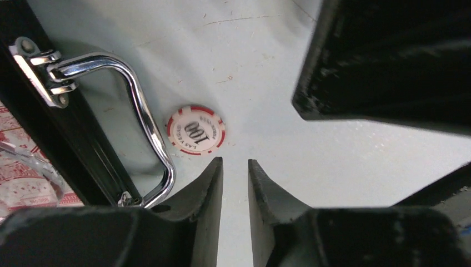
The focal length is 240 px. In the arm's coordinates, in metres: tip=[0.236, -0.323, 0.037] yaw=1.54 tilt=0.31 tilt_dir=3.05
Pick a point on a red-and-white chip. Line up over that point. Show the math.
Red-and-white chip: pixel (195, 125)
Where the gripper would land: (232, 137)
Error right in the picture ~ -0.025 m
Error up in the picture ~ 0.011 m
Picture right, in the arm's axes = (cos(yaw), sin(yaw)) = (cos(1.54), sin(1.54)) = (0.031, 1.000)
Picture up, in the arm's axes = (-sin(yaw), cos(yaw)) = (-1.000, 0.031)
Move = error right * picture right + error up * picture up = -0.025 * (0.031, 1.000) + 0.011 * (-1.000, 0.031) = (-0.012, -0.025) m
Target = tip + move = (0.236, -0.323) + (-0.012, -0.025) = (0.224, -0.348) m
Distance to move = sqrt((-0.012)**2 + (-0.025)**2) = 0.028 m
Lined up before the move (within 0.02 m)? 0.028 >= 0.02, so no
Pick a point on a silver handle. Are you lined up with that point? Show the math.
Silver handle: pixel (64, 70)
Where the gripper would land: (232, 137)
Error right in the picture ~ -0.080 m
Error up in the picture ~ 0.061 m
Picture right, in the arm's axes = (cos(yaw), sin(yaw)) = (cos(1.54), sin(1.54)) = (0.031, 1.000)
Picture up, in the arm's axes = (-sin(yaw), cos(yaw)) = (-1.000, 0.031)
Move = error right * picture right + error up * picture up = -0.080 * (0.031, 1.000) + 0.061 * (-1.000, 0.031) = (-0.063, -0.078) m
Target = tip + move = (0.236, -0.323) + (-0.063, -0.078) = (0.173, -0.401) m
Distance to move = sqrt((-0.063)**2 + (-0.078)**2) = 0.100 m
Lined up (within 0.02 m)? 0.100 >= 0.02, so no
